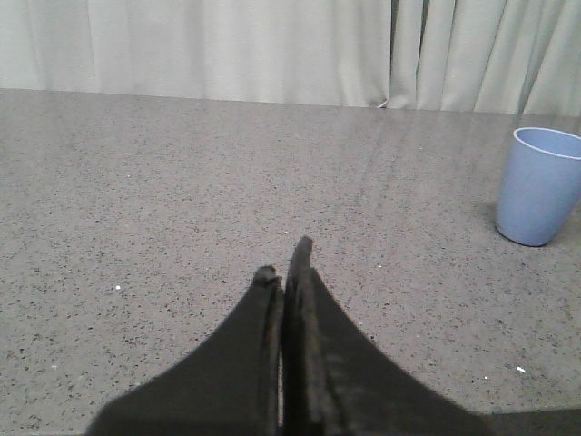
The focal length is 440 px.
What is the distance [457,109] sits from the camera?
87.8cm

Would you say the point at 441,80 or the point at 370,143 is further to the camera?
the point at 441,80

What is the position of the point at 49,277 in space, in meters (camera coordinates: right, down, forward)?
(-0.196, 0.064, 0.364)

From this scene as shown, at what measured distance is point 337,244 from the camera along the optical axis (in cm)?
43.8

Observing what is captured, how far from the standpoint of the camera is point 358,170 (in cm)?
59.5

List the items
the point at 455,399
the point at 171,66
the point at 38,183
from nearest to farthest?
the point at 455,399 → the point at 38,183 → the point at 171,66

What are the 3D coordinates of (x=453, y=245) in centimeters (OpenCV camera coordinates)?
(16.4, 4.8, 45.2)

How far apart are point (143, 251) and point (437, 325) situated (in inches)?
10.18

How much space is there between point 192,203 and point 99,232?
0.099 meters

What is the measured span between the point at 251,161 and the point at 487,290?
328 millimetres

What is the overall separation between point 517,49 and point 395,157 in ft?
1.321

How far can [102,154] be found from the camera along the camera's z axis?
0.571 metres

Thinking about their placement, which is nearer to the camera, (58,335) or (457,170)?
(58,335)

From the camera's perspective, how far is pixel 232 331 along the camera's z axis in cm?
8.5

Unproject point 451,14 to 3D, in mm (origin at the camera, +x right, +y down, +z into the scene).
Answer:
(283, -322, 792)

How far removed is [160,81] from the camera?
2.575 ft

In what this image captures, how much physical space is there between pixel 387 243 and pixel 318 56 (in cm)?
46.4

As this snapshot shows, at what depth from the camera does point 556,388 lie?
308 mm

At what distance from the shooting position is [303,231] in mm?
454

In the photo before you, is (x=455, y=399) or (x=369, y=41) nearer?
(x=455, y=399)

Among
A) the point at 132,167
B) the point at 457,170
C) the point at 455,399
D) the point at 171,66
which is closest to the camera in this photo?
the point at 455,399

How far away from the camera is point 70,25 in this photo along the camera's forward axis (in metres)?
0.725

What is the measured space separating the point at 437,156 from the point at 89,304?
0.508m
